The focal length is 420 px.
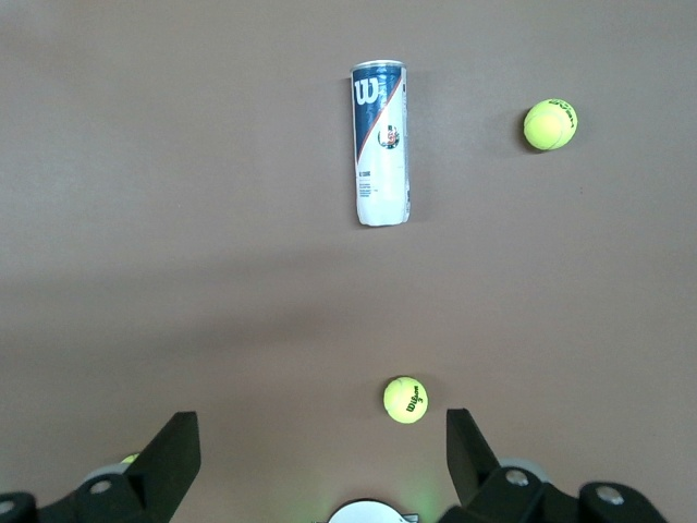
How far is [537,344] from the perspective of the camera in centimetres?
67.5

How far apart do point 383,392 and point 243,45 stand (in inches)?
22.47

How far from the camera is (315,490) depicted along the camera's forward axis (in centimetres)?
73.1

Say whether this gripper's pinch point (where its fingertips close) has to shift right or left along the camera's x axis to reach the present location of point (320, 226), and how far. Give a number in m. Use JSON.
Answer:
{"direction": "left", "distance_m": 0.035}

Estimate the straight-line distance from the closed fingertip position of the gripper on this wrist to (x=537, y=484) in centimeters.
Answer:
8.4

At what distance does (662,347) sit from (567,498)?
72.9cm

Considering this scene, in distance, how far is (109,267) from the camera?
65.8 cm

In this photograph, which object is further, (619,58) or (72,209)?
(72,209)

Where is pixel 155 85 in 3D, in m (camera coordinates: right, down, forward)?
(-0.283, -0.257, 0.604)

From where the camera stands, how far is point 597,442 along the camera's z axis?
70.8cm

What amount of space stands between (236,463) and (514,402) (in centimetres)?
48.3

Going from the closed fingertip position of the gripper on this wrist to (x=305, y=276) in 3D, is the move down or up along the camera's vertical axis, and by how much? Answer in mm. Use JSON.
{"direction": "up", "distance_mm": 40}

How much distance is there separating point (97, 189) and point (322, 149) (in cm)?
34.8

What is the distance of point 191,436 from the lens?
0.143 meters

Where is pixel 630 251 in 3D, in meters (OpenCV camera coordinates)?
(0.430, -0.019, 0.644)

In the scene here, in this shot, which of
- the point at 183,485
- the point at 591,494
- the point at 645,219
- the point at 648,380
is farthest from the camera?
the point at 648,380

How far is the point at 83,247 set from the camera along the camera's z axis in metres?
0.652

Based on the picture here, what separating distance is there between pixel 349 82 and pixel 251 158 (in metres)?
0.180

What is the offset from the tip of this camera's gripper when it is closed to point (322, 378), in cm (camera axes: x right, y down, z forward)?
(-3.5, 12.9, 52.7)

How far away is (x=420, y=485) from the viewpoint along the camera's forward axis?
2.385ft

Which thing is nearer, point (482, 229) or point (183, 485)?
point (183, 485)

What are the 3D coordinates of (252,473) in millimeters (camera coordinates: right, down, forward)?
(-171, 364, 726)

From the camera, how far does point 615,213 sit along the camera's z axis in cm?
63.3

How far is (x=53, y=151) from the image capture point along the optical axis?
2.047 ft

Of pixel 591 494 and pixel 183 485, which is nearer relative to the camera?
pixel 591 494

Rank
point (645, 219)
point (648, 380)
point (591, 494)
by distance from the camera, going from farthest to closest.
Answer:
point (648, 380) > point (645, 219) > point (591, 494)

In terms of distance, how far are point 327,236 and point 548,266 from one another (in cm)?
34.5
